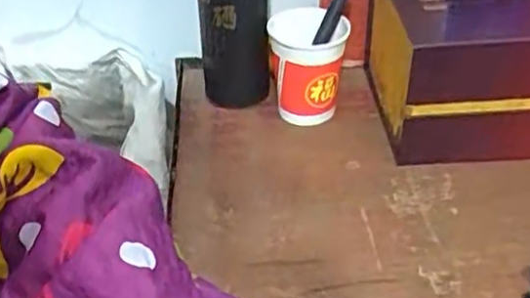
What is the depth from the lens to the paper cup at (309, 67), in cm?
57.8
